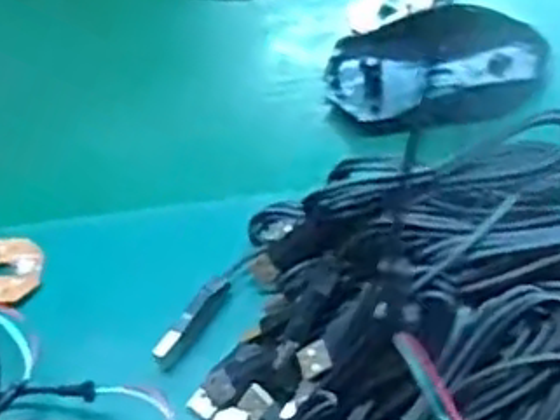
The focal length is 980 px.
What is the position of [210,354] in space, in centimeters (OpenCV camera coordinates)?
(-3.0, 6.4, 43.2)

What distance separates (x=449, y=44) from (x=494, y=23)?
0.027 metres

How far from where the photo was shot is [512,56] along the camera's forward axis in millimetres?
516

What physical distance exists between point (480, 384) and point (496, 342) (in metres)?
0.015

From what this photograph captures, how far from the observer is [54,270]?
458mm

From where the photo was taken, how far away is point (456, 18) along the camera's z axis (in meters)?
0.530

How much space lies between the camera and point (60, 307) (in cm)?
44.8

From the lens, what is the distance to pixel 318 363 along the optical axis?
1.177 ft

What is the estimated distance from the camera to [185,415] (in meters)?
0.413

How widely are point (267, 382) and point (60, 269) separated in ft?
0.394

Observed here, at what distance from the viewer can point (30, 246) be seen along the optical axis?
1.533 ft

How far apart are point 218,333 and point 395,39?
19.3cm

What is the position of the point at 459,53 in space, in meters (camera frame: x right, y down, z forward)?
(0.095, -0.083, 0.521)

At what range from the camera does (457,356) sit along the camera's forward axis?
32.6 cm

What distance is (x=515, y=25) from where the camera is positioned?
52.2 cm

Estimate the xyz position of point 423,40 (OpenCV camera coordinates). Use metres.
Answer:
(0.077, -0.090, 0.526)
